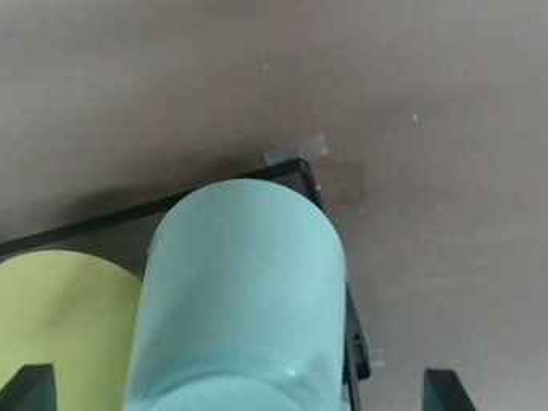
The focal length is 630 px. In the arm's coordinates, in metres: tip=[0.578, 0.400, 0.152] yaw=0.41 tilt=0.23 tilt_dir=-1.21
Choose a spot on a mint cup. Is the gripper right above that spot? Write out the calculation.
Mint cup: pixel (236, 365)
Going straight down, the gripper lands at: (245, 382)
Error right in the picture ≈ -0.002 m
Error up in the picture ≈ 0.007 m
Picture right, in the arm's axes = (cos(yaw), sin(yaw)) = (cos(0.41), sin(0.41)) = (0.917, 0.399)
Picture up, in the arm's axes = (-sin(yaw), cos(yaw)) = (-0.399, 0.917)
Move = error right * picture right + error up * picture up = -0.002 * (0.917, 0.399) + 0.007 * (-0.399, 0.917) = (-0.005, 0.006) m
Target = tip + move = (0.578, 0.400) + (-0.005, 0.006) = (0.573, 0.406) m
Length of the move = sqrt((-0.005)^2 + 0.006^2) = 0.008 m
Lined up (within 0.02 m)? 0.008 < 0.02, so yes
